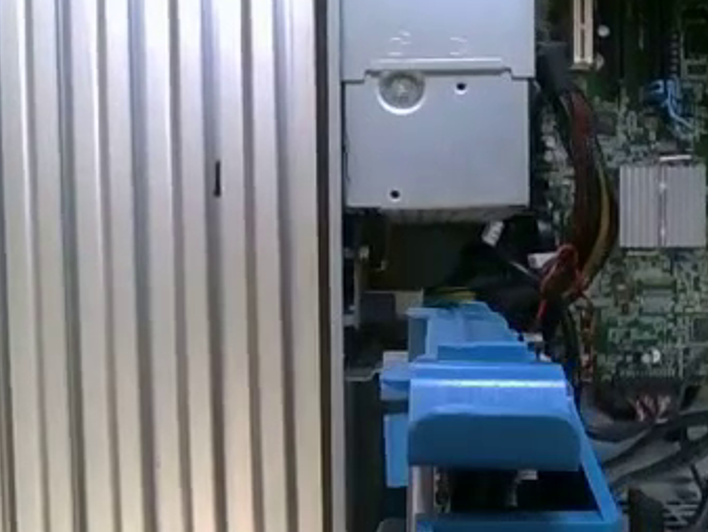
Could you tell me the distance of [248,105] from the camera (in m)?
0.451

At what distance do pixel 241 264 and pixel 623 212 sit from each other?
200 millimetres

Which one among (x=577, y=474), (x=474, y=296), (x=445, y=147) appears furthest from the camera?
(x=474, y=296)

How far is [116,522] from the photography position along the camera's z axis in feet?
1.472

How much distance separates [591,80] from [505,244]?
95 mm

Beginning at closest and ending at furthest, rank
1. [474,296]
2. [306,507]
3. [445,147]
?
[445,147]
[474,296]
[306,507]

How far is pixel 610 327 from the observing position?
419 mm

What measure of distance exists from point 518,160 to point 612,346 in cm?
17.7

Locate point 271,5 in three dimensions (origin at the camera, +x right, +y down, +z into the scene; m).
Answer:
(-0.044, -0.139, 0.451)

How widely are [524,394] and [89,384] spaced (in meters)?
0.388

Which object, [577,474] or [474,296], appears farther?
[474,296]

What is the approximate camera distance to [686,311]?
417 millimetres

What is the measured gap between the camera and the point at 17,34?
453 millimetres

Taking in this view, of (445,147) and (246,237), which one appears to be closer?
(445,147)

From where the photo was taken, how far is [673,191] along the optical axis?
1.346 feet

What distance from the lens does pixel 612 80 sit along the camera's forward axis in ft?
1.359

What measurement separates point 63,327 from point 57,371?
0.078 ft

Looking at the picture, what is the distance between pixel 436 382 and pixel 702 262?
0.356 metres

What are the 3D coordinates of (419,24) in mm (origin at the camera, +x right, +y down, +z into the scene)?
(22, -81, 279)

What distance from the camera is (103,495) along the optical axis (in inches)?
17.62

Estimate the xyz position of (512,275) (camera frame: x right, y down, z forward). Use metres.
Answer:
(0.070, 0.004, 0.366)

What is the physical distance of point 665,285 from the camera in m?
0.417
